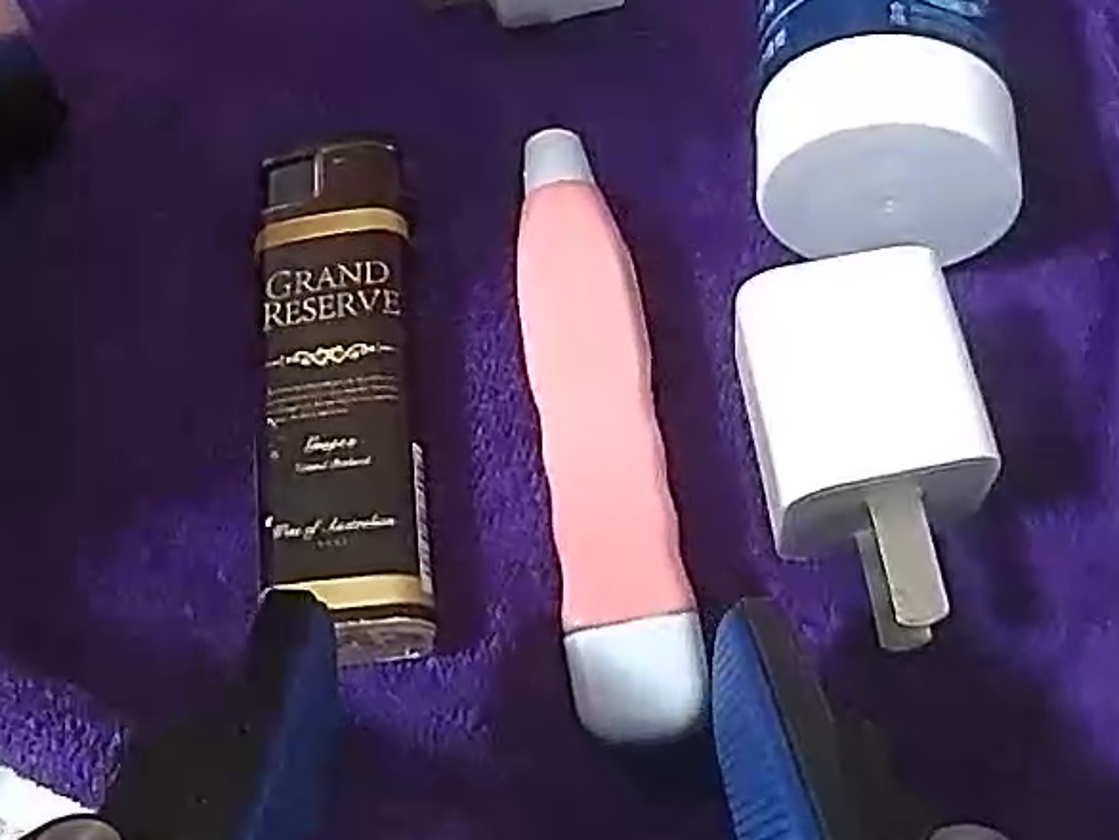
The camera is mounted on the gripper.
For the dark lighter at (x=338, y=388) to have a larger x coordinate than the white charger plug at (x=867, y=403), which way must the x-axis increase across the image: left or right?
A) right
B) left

B)

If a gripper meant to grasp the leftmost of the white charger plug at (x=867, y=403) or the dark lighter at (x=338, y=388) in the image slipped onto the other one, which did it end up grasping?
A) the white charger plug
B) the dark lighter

A)

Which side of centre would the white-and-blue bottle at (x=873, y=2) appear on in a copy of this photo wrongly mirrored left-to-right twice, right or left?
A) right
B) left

A)

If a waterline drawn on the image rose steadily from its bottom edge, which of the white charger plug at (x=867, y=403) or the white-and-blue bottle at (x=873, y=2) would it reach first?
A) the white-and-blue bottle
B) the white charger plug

B)

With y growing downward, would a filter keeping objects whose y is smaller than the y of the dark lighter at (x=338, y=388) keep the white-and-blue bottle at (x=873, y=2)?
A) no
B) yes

B)

